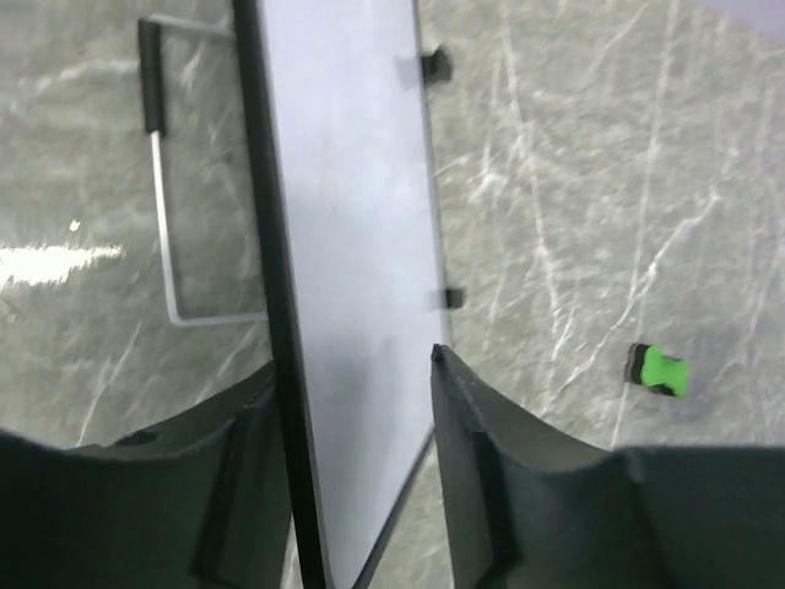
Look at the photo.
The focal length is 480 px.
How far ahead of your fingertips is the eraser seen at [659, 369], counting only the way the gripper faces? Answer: That'd be 15.1 centimeters.
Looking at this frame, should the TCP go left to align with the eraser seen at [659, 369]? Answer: No
